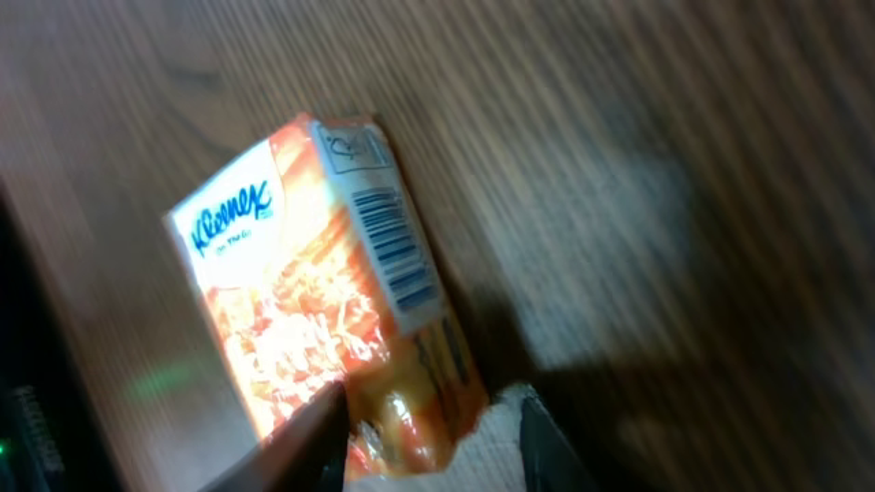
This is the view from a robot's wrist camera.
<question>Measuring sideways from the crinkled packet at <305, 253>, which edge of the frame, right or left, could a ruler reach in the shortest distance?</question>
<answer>left</answer>
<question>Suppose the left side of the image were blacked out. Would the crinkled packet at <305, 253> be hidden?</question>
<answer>yes</answer>
